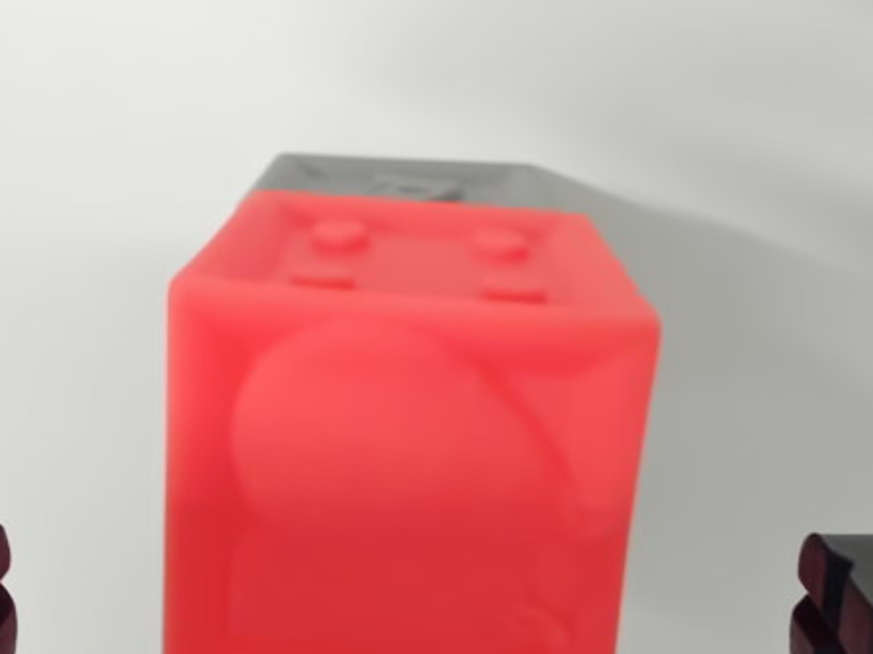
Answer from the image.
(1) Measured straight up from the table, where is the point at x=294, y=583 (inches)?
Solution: around 4.3 inches
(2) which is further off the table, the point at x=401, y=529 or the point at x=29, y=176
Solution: the point at x=401, y=529
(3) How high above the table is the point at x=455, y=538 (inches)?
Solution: around 4.3 inches
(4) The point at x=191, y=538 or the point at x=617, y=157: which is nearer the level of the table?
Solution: the point at x=617, y=157
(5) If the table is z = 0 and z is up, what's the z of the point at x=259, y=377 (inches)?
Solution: around 4.2 inches
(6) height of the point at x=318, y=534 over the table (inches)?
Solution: around 4.3 inches
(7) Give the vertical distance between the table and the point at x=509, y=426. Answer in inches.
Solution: around 4.2 inches
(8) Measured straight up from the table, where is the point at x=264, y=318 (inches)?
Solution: around 4.2 inches
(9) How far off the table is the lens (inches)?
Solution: around 8.2 inches
